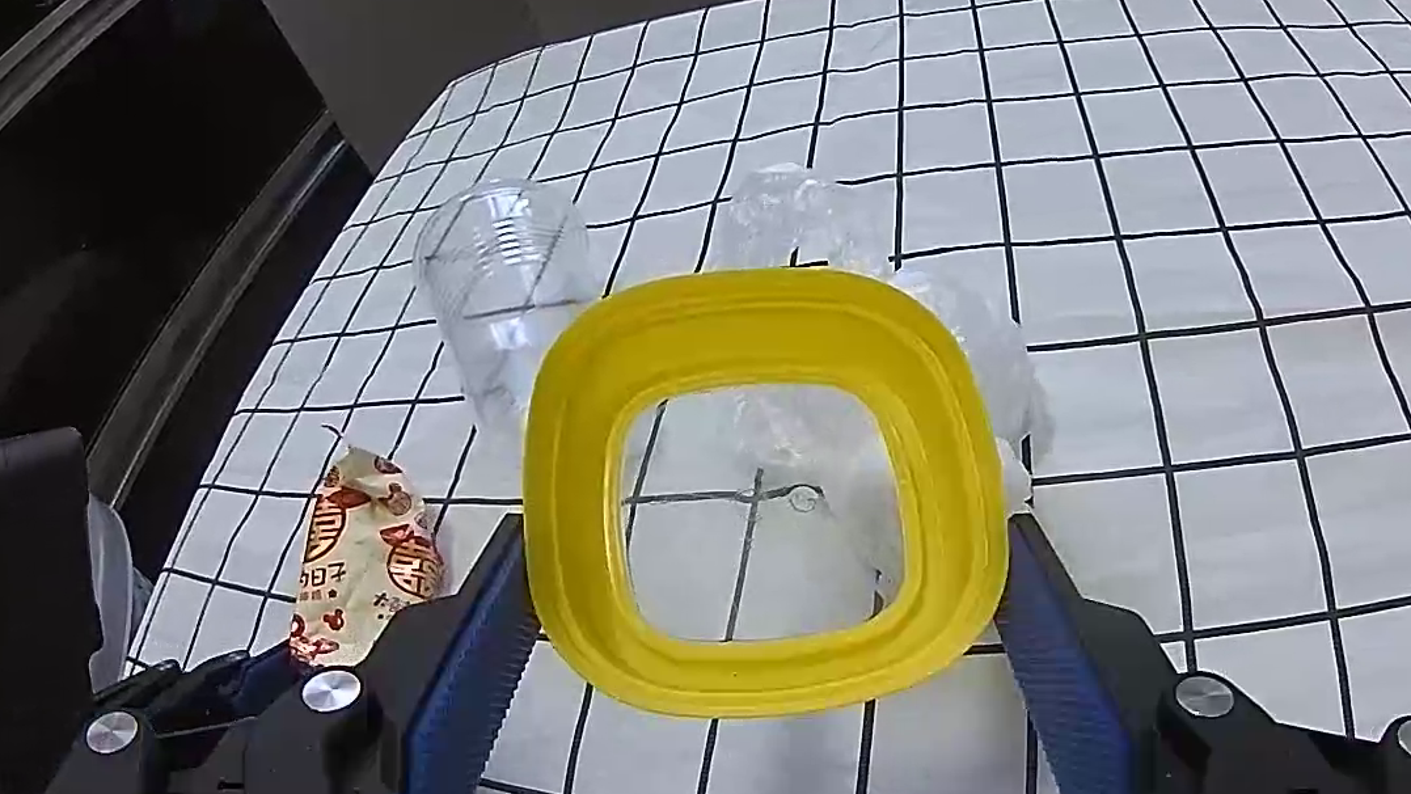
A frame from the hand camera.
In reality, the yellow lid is 7.0 centimetres wide.
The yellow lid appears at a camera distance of 12.4 centimetres.
